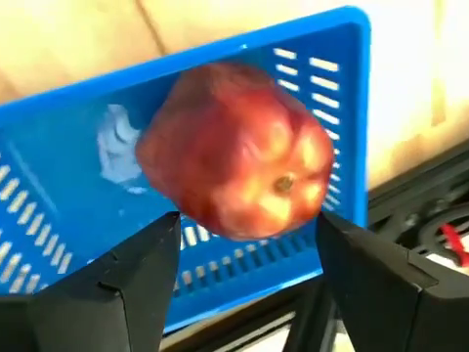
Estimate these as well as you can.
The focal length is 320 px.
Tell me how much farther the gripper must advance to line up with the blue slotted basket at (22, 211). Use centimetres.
4.2
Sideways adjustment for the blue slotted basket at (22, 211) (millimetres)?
left by 111
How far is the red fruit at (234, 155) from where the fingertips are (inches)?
1.2
